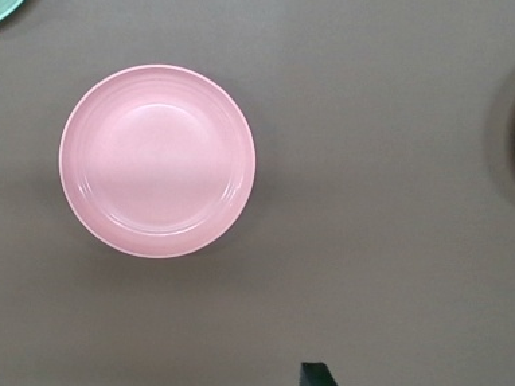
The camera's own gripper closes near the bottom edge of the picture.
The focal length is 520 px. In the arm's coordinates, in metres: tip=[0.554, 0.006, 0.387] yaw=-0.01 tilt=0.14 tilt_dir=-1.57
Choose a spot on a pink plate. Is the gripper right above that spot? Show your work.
Pink plate: at (159, 159)
Where the gripper would land: (169, 154)
Offset right in the image ~ -0.011 m
Offset up in the image ~ -0.005 m
Image right, in the arm's axes = (cos(yaw), sin(yaw)) = (cos(-0.01), sin(-0.01)) = (1.000, -0.010)
Image up, in the arm's axes = (-sin(yaw), cos(yaw)) = (0.010, 1.000)
Move = offset right * image right + offset up * image up = -0.011 * (1.000, -0.010) + (-0.005) * (0.010, 1.000) = (-0.011, -0.005) m
Target = tip + move = (0.554, 0.006) + (-0.011, -0.005) = (0.543, 0.001) m
Distance to move = sqrt((-0.011)**2 + (-0.005)**2) = 0.012 m
Lined up (within 0.02 m)? 0.012 < 0.02, so yes
